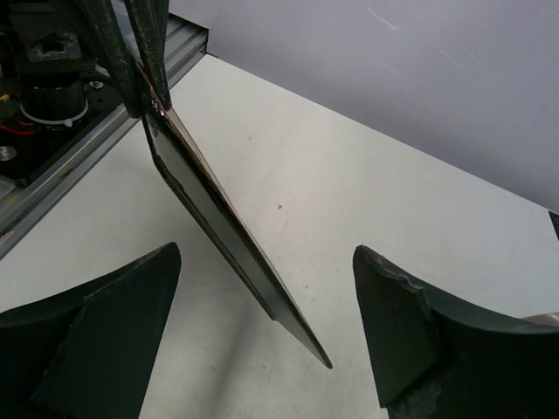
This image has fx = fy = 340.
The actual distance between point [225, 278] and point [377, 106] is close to 44 cm.
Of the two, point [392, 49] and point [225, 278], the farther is point [392, 49].
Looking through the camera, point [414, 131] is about 62 cm away.
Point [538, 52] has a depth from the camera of 49 cm.
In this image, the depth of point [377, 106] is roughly 61 cm.
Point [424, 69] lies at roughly 54 cm from the camera.
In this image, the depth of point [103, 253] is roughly 32 cm.
